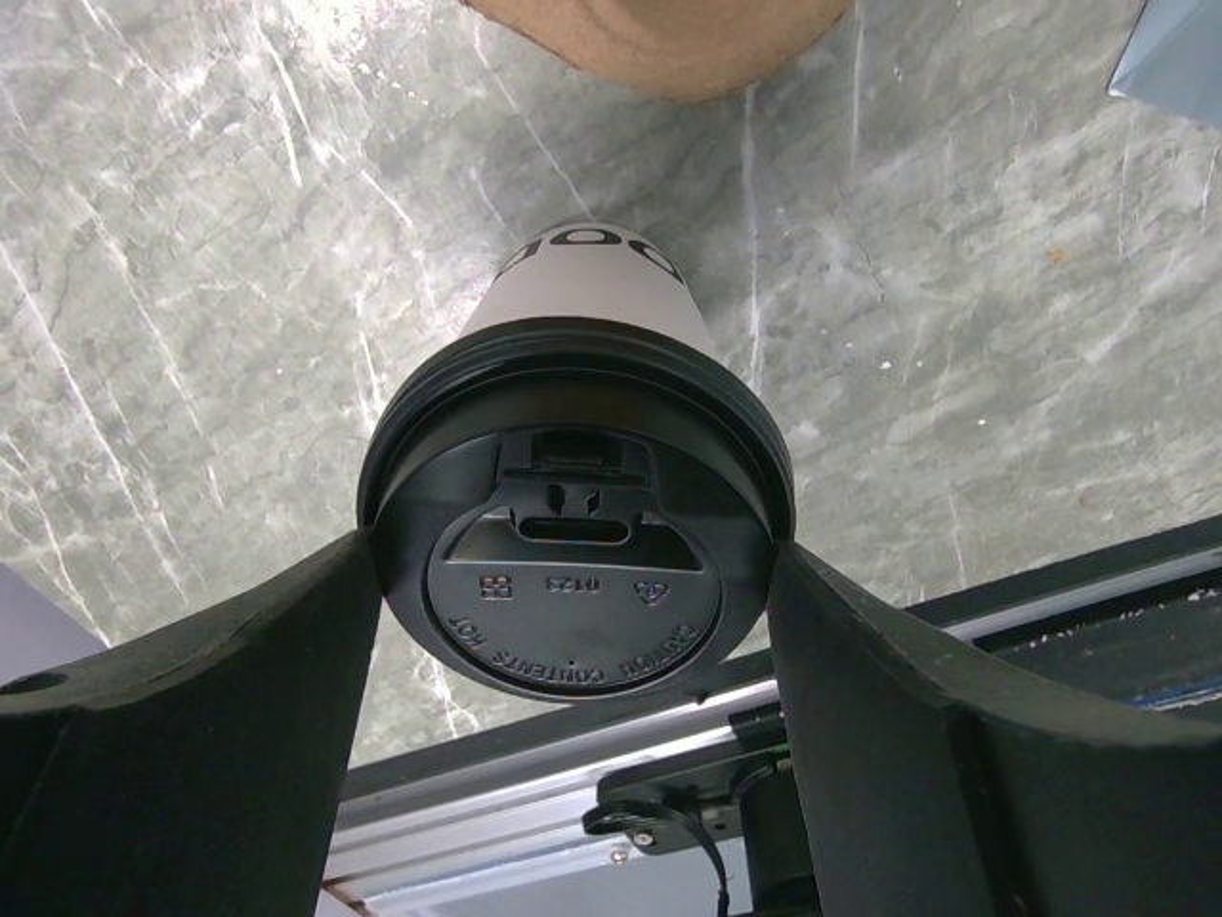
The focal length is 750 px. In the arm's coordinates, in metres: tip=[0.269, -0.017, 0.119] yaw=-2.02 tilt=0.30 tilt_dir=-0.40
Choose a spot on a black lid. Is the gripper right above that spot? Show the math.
Black lid: at (575, 497)
Going straight down, the gripper lands at: (578, 552)
Gap right in the picture ≈ 0.000 m
Gap up in the picture ≈ 0.020 m
Picture right, in the arm's axes = (cos(yaw), sin(yaw)) = (cos(-2.02), sin(-2.02)) = (-0.434, -0.901)
Picture up, in the arm's axes = (-sin(yaw), cos(yaw)) = (0.901, -0.434)
Move = gap right · picture right + gap up · picture up = 0.000 · (-0.434, -0.901) + 0.020 · (0.901, -0.434) = (0.018, -0.009) m
New position = tip + move = (0.269, -0.017) + (0.018, -0.009) = (0.287, -0.026) m
Length of the move = √(0.018² + (-0.009)²) = 0.02012 m
Lined up (within 0.02 m)? 0.02012 ≥ 0.02, so no
